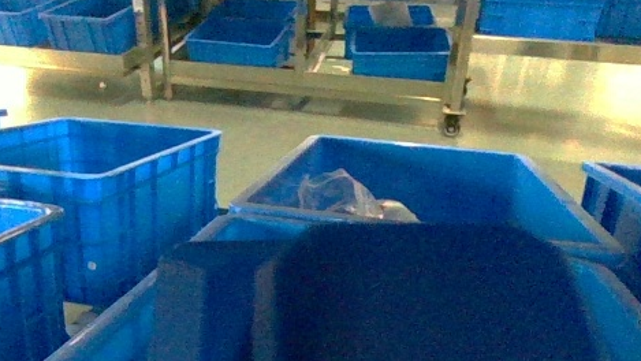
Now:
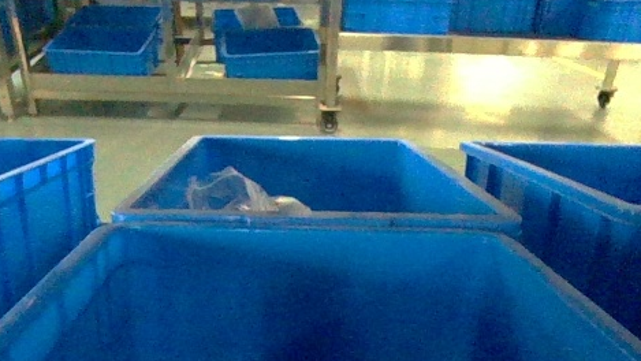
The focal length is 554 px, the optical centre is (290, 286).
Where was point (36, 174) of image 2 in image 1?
[168, 160]
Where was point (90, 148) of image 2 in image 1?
[217, 139]
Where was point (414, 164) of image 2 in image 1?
[526, 181]
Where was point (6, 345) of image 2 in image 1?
[137, 310]
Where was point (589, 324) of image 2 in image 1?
out of view
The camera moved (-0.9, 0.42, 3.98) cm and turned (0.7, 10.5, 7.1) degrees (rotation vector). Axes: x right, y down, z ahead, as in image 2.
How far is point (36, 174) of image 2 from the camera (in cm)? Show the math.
Match in image 1: (168, 160)
Lens distortion: small
Corrected for the turn = (168, 160) rotated by (-0.7, -10.5, -7.1) degrees = (41, 183)
Parallax in y = 183 - 174 = 9 px, too small to triangulate
Estimated depth: about 67.9 cm
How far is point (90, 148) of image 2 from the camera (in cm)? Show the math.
Match in image 1: (217, 139)
Lens distortion: small
Corrected for the turn = (217, 139) rotated by (-0.7, -10.5, -7.1) degrees = (92, 157)
Parallax in y = 157 - 148 = 9 px, too small to triangulate
Estimated depth: about 87.5 cm
